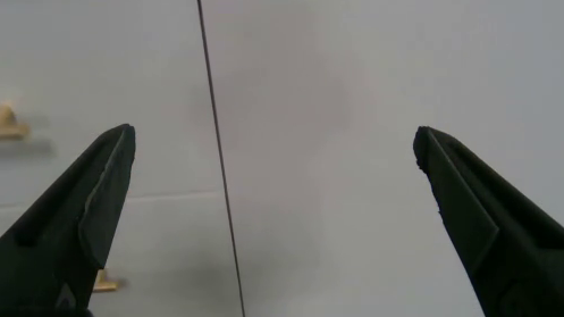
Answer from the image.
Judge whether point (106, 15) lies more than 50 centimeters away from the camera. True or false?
False.

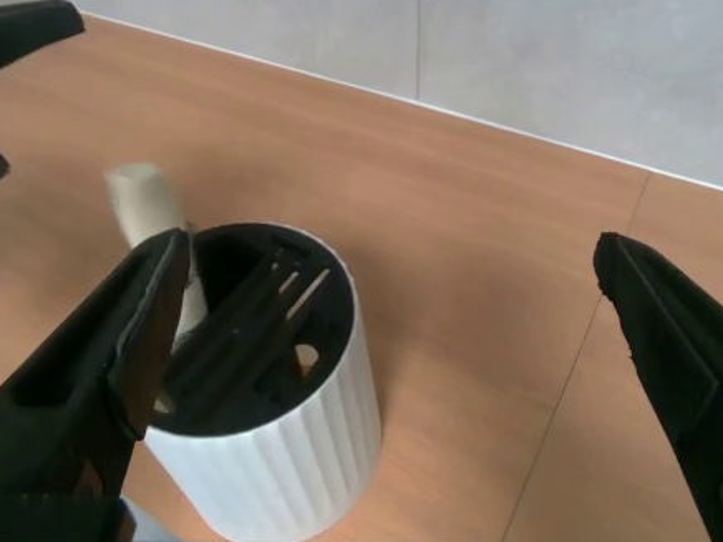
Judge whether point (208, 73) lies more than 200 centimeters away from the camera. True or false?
False.

